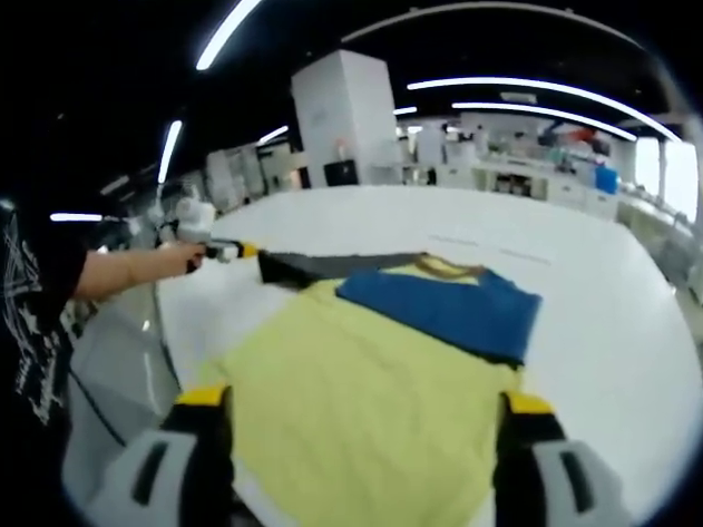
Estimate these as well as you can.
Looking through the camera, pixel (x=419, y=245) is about 502 millimeters away.
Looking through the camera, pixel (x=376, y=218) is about 728 millimeters away.
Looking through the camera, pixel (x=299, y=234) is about 721 millimeters away.
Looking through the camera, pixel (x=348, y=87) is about 2306 millimeters away.
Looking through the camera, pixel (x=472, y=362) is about 215 millimeters away.
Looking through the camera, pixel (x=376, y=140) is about 2825 millimeters away.
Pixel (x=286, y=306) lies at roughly 376 millimeters from the camera.
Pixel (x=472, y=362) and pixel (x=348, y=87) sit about 3112 millimeters from each other.
